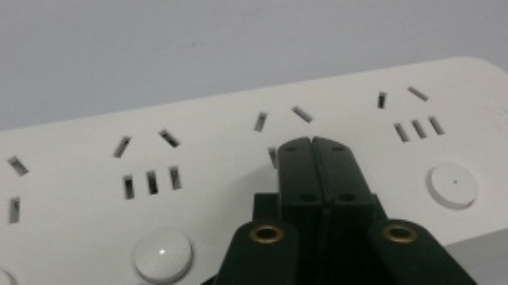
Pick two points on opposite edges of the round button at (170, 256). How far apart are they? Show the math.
True span ≈ 1.5 cm
Opposite edges: (133, 256), (193, 256)
Span in pixels = 193 - 133 = 60 px
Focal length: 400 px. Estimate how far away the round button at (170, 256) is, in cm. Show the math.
Distance from the camera = focal length · true span / span in pixels = 400 · 1.5 / 60 = 10.0 cm
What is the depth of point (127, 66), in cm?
17.5
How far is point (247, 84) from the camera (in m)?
0.17
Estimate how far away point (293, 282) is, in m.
0.06
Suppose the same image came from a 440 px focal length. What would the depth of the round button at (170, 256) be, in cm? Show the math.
Distance from the camera = focal length · true span / span in pixels = 440 · 1.5 / 60 = 11.0 cm
